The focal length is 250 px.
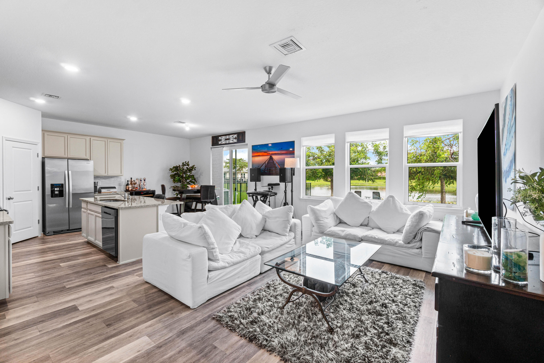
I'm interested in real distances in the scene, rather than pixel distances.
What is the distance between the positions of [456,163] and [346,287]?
10.2 feet

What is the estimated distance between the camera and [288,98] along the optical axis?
4172 mm

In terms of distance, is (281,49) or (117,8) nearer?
(117,8)

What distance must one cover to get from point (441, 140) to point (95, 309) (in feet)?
17.5

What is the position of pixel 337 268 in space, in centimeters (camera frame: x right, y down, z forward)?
(60, 80, 229)

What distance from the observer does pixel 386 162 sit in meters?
4.87

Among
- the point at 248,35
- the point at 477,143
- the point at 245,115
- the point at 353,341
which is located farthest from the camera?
the point at 245,115

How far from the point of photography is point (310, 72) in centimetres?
310

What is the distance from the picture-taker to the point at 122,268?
330 cm

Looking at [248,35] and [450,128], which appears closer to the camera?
[248,35]

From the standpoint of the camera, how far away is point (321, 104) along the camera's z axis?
4520mm

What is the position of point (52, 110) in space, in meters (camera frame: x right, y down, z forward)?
(-4.39, -1.42, 4.98)

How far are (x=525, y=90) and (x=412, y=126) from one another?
232 centimetres

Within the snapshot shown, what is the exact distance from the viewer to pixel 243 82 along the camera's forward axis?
346 cm

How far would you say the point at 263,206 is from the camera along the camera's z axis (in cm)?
386

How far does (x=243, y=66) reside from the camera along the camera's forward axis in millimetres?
2924

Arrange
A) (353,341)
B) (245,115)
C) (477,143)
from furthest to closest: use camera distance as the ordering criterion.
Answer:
1. (245,115)
2. (477,143)
3. (353,341)

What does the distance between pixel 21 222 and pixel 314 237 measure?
5.36 m

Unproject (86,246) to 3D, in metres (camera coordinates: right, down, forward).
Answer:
(-3.23, 1.13, 4.34)

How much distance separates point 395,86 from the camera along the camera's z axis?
11.8ft

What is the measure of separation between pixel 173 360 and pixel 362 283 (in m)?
1.96

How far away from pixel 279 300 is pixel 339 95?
125 inches

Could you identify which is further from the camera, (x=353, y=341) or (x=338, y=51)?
(x=338, y=51)
